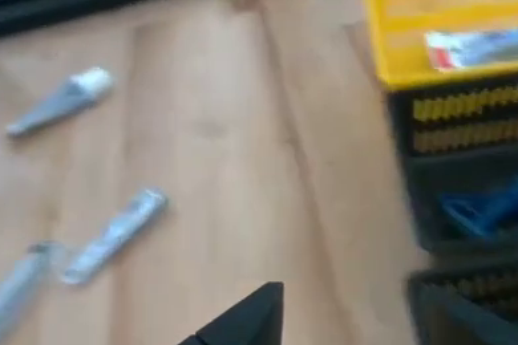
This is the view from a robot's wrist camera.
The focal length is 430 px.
Q1. From the camera's view, does the white toothpaste tube at 88,85 add to the count of things on the gripper's left side?
A1. yes

Q2. Measuring sideways from the black basket at 477,129, which edge of the frame, right or left, could a ruler reach only in the longest distance?
A2. left

Q3. If the centre marker had to be moved to sit on the yellow basket at 412,9, should the marker go left or right?
A3. right

